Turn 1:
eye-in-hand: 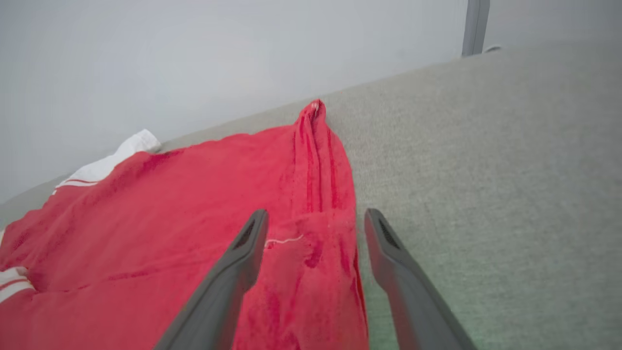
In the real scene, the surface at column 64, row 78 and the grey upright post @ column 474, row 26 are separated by 74.9 cm, point to point.
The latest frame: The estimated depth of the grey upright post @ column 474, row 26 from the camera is 40.9 cm.
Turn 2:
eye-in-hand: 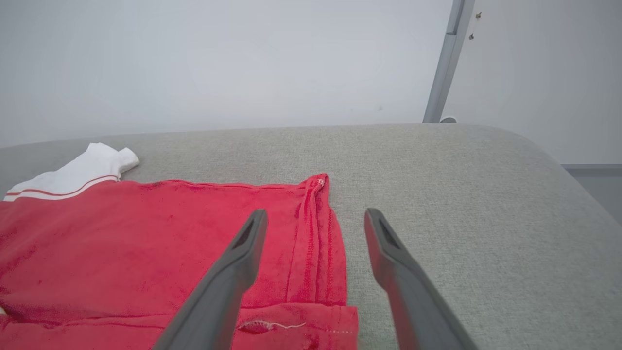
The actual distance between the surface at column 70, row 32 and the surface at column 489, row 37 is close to 82.9 cm.
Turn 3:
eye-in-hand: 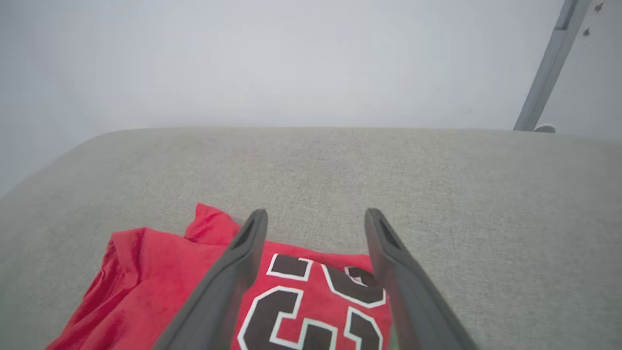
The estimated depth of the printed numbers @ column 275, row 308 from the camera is 14.9 cm.
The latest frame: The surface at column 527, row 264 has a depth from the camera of 19.0 cm.
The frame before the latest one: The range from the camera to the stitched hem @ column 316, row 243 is 21.8 cm.
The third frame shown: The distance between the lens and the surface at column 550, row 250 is 19.6 cm.
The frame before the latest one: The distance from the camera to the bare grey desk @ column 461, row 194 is 26.8 cm.
